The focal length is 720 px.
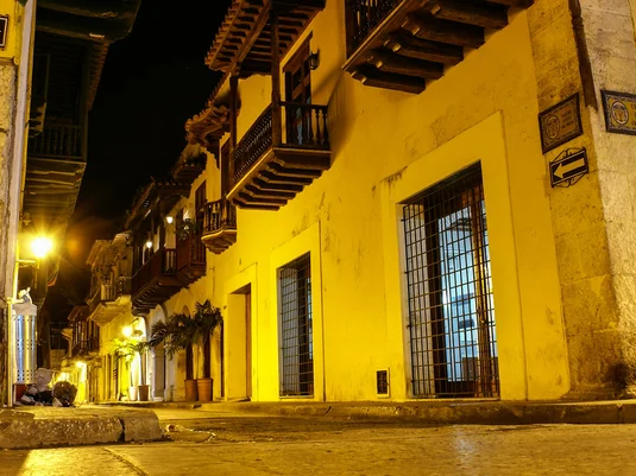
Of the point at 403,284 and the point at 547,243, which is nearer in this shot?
the point at 547,243

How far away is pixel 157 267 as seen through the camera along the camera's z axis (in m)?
20.8

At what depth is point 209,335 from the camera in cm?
1708

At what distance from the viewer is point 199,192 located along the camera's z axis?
2028 cm

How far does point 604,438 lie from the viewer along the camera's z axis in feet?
10.7

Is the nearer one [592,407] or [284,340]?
[592,407]

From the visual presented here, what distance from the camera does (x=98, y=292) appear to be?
31929 mm

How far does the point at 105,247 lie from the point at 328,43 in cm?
2327

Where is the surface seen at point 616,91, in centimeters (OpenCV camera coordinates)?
(248, -121, 604)

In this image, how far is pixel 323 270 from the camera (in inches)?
441

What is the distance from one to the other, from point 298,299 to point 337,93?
3997 millimetres

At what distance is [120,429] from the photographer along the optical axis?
12.3ft

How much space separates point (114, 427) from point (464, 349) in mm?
5138

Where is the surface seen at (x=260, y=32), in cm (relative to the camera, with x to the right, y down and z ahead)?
(-95, -343, 1204)

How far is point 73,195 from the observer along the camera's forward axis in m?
14.0

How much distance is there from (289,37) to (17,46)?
8.07 meters

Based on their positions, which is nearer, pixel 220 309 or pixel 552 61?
pixel 552 61

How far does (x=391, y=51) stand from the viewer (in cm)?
788

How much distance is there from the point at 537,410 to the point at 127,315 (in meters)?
26.2

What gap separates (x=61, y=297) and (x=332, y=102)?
42131 mm

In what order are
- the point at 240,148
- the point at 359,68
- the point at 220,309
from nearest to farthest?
1. the point at 359,68
2. the point at 240,148
3. the point at 220,309

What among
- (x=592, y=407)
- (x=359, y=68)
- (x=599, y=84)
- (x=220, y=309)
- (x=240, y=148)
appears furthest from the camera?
(x=220, y=309)

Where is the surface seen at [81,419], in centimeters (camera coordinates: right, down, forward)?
(-120, 92, 366)
